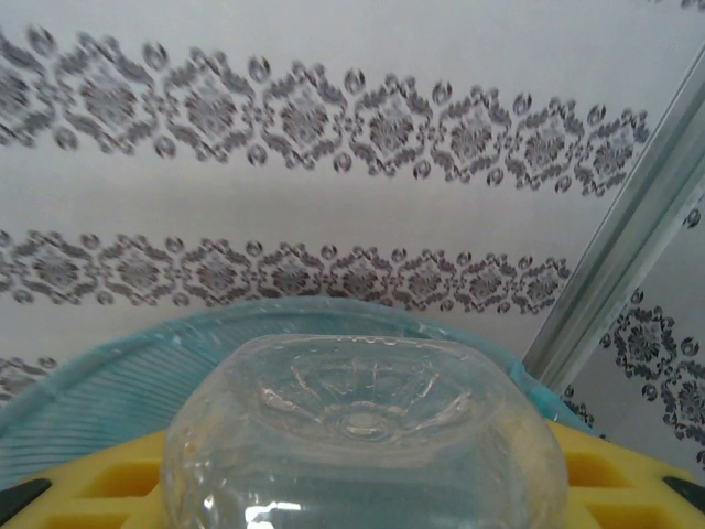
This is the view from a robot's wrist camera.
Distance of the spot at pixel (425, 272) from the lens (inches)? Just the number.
15.1
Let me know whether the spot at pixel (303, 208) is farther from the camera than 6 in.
Yep
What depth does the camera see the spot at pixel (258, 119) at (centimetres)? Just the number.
28.3
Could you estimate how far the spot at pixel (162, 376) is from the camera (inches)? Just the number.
7.4
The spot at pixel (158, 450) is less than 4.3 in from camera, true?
Yep
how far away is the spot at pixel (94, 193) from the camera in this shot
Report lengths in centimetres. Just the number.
29.6
